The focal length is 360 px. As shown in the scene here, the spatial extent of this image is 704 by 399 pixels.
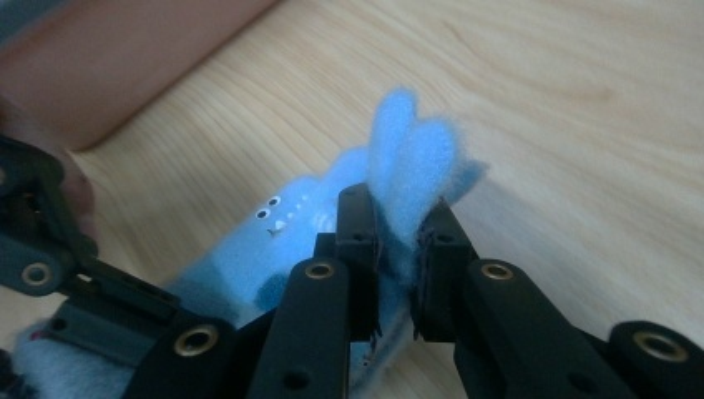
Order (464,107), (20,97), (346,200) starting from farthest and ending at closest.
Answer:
(20,97)
(464,107)
(346,200)

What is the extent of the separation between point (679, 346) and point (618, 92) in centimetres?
14.4

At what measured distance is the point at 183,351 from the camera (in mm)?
53

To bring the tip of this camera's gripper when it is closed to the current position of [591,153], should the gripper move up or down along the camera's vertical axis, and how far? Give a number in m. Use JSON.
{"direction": "up", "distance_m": 0.025}

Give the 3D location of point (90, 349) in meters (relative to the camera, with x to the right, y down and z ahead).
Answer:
(-0.050, 0.029, 0.069)

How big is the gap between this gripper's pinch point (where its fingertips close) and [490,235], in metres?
0.058

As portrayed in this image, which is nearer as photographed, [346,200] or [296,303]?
[296,303]

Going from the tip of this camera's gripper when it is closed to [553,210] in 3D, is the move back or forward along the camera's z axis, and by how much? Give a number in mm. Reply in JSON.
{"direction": "forward", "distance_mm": 30}

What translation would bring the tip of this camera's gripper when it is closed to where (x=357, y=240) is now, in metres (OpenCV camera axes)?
(-0.007, 0.002, -0.035)

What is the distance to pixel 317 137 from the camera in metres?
0.194

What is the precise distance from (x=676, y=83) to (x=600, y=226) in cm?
7.7

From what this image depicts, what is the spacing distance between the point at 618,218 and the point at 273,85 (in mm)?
191

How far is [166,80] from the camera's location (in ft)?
0.807

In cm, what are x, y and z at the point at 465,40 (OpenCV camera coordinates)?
(6.3, -8.7, 19.9)

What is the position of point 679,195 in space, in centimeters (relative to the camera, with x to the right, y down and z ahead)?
(12.1, -0.1, 13.2)

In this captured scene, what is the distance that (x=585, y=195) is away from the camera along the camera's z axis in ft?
0.465

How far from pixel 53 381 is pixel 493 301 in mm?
80

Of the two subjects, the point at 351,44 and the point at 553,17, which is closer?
the point at 553,17

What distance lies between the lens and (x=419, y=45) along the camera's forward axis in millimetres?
207

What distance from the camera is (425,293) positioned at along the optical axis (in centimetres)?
7.8

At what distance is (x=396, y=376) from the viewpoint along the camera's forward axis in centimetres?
13.0

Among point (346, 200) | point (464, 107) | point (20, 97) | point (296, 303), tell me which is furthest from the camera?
point (20, 97)

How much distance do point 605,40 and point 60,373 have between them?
234 millimetres

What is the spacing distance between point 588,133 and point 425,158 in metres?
0.111

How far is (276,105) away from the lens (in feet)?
0.706

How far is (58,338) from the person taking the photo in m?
0.067
